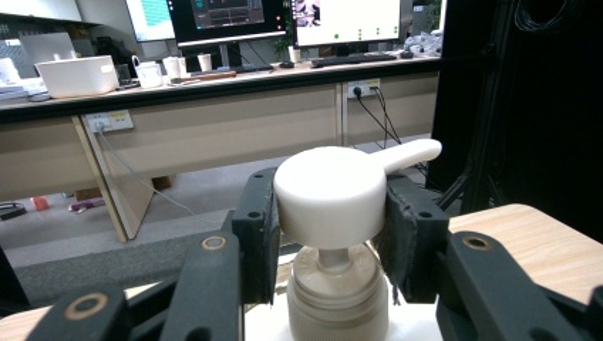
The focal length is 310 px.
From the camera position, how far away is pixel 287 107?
1.494m

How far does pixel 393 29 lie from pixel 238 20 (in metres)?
0.829

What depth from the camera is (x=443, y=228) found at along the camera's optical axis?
0.246ft

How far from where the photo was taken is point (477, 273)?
60 mm

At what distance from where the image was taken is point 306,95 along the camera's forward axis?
58.70 inches

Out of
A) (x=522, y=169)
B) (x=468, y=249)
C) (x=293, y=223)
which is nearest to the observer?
(x=468, y=249)

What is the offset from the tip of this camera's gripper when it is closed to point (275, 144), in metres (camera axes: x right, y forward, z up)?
(-0.142, 1.438, 0.141)

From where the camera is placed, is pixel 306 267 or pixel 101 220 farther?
pixel 101 220

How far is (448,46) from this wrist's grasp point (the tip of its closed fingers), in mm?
1233

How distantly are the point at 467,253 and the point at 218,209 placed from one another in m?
1.833

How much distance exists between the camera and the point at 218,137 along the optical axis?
1.472m

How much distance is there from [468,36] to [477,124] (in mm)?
330

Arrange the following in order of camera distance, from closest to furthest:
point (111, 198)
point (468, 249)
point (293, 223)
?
point (468, 249) → point (293, 223) → point (111, 198)

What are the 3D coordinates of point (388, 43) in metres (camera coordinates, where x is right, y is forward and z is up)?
(0.484, 1.705, 0.708)

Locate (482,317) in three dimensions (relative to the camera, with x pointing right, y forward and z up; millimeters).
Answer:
(32, 53, -26)

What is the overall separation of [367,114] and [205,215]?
1050 mm

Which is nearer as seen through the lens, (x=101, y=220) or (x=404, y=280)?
(x=404, y=280)

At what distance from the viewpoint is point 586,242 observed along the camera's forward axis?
0.420 m

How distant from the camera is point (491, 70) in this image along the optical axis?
3.642 feet

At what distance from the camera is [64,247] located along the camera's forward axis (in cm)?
155.7

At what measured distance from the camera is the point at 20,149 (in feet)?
4.258

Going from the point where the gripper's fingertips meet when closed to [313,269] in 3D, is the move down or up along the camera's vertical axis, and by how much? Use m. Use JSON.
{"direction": "down", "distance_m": 0.024}

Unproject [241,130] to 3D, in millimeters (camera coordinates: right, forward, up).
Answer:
(-291, 1486, 197)

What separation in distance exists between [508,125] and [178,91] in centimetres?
119.3

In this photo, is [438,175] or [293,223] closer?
[293,223]

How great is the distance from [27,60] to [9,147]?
3.094 meters

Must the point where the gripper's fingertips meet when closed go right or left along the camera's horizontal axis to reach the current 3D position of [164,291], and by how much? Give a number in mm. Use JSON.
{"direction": "left", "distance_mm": 40}
